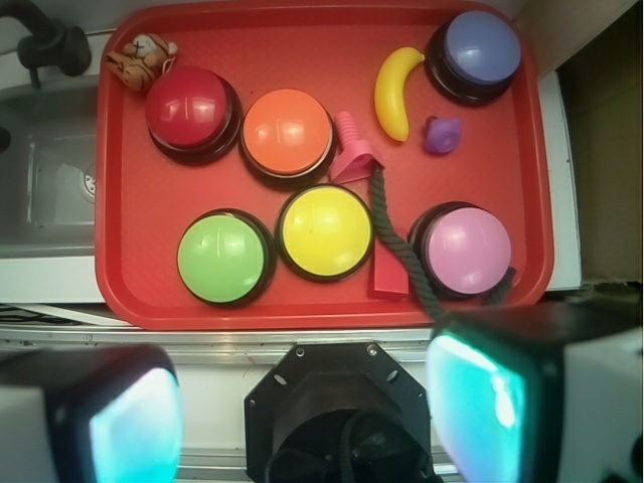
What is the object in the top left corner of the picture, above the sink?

It is a dark faucet.

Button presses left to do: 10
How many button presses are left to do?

10 button presses

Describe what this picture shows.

A red tray beside a grey sink holds six round buttons in different colours, a toy banana, a dark rope and a few other small toys, with a gripper's two fingers at the bottom of the view.

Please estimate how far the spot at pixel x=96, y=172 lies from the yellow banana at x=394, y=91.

27.5 centimeters

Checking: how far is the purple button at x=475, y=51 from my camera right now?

27.4 centimeters

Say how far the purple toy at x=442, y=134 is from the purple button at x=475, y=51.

7.9 centimeters

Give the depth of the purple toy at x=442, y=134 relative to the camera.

28.0 centimeters

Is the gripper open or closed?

The gripper is open, with its two fingers apart.

